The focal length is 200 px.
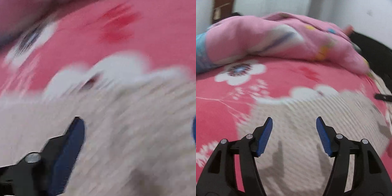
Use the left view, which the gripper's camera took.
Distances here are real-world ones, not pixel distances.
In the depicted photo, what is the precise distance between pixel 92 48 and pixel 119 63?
8.6cm

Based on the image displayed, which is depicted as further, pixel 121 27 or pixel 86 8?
pixel 86 8

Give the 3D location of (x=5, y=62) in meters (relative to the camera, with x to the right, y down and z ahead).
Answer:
(-0.311, -0.103, 0.586)

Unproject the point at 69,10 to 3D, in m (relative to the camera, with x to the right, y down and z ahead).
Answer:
(-0.090, -0.249, 0.522)

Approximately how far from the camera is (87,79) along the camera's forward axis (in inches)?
12.40

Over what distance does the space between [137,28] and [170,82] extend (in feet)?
0.517

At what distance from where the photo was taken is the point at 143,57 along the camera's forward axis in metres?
0.276

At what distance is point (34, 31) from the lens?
0.592 metres

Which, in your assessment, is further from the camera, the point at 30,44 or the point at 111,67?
the point at 30,44

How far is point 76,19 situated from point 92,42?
132 mm

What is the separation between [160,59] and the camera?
25.5 cm

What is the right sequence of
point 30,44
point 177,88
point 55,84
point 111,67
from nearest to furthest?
point 177,88, point 111,67, point 55,84, point 30,44

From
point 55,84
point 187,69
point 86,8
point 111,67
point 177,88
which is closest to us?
point 177,88

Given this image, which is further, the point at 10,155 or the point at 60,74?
the point at 60,74

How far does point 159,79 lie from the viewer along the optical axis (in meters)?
0.214

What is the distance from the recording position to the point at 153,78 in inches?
8.93

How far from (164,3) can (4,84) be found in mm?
442

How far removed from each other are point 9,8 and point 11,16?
1.29 inches

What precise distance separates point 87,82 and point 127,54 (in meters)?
0.077

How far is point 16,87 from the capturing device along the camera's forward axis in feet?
1.434

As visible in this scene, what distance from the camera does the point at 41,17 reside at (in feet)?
2.086

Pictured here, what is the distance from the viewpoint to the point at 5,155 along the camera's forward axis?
0.871 feet

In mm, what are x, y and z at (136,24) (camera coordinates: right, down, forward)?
(67, -132, 327)
